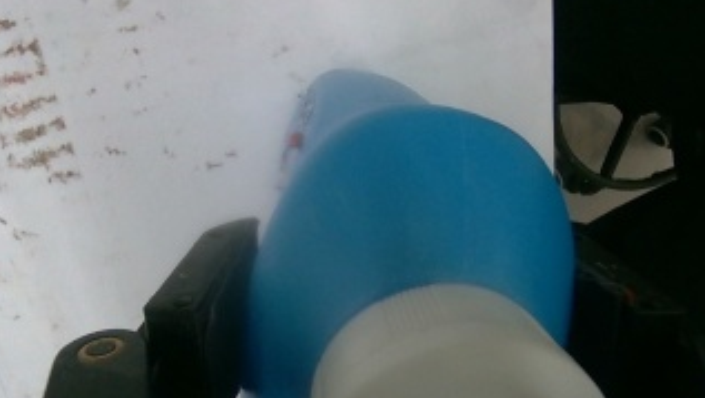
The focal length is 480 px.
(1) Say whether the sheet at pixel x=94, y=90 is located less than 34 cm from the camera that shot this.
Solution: yep
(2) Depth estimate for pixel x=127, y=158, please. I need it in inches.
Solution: About 9.3 in.
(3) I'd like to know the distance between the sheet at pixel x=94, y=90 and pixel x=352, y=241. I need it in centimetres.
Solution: Just about 20.4 cm.
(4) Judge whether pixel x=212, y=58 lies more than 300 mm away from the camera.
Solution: nope
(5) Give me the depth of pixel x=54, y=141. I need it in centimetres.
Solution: The camera is 23.0 cm from pixel x=54, y=141.
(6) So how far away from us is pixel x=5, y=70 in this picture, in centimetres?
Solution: Its depth is about 22.0 cm.
